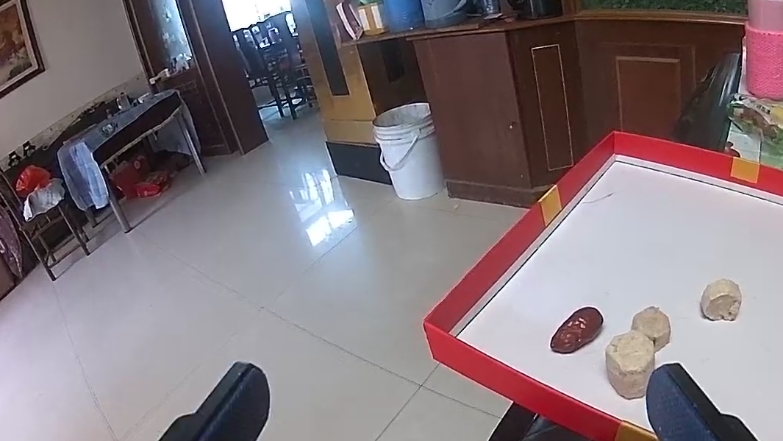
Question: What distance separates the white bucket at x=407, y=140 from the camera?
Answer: Along the camera's viewing axis, the white bucket at x=407, y=140 is 1892 mm out.

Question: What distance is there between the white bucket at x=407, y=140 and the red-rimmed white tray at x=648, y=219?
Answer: The distance from the white bucket at x=407, y=140 to the red-rimmed white tray at x=648, y=219 is 1665 mm.

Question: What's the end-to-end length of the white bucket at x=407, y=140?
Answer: The real-world length of the white bucket at x=407, y=140 comes to approximately 437 mm.

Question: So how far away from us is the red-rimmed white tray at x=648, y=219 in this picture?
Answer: The scene depth at the red-rimmed white tray at x=648, y=219 is 312 mm.

